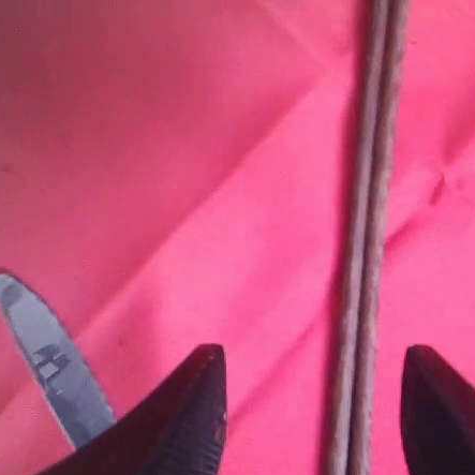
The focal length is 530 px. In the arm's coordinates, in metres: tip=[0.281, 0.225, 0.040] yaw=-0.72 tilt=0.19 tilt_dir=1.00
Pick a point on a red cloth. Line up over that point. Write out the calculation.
Red cloth: pixel (162, 145)
Going straight down, the gripper lands at: (312, 305)
Offset right in the image ≈ -0.048 m
Offset up in the image ≈ 0.051 m
Image right, in the arm's axes = (cos(yaw), sin(yaw)) = (cos(-0.72), sin(-0.72)) = (0.752, -0.659)
Image up, in the arm's axes = (-sin(yaw), cos(yaw)) = (0.659, 0.752)
Move = offset right × image right + offset up × image up = -0.048 × (0.752, -0.659) + 0.051 × (0.659, 0.752) = (-0.002, 0.070) m
New position = tip + move = (0.281, 0.225) + (-0.002, 0.070) = (0.279, 0.295) m
Distance to move = √((-0.002)² + 0.070²) = 0.070 m
Lined up to begin with (within 0.02 m)? 0.070 ≥ 0.02, so no
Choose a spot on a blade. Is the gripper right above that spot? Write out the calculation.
Blade: pixel (82, 410)
Going straight down, the gripper lands at: (312, 305)
Offset right in the image ≈ -0.075 m
Offset up in the image ≈ -0.035 m
Image right, in the arm's axes = (cos(yaw), sin(yaw)) = (cos(-0.72), sin(-0.72)) = (0.752, -0.659)
Image up, in the arm's axes = (-sin(yaw), cos(yaw)) = (0.659, 0.752)
Move = offset right × image right + offset up × image up = -0.075 × (0.752, -0.659) + (-0.035) × (0.659, 0.752) = (-0.079, 0.023) m
New position = tip + move = (0.281, 0.225) + (-0.079, 0.023) = (0.202, 0.248) m
Distance to move = √((-0.079)² + 0.023²) = 0.082 m
Lined up (within 0.02 m)? 0.082 ≥ 0.02, so no
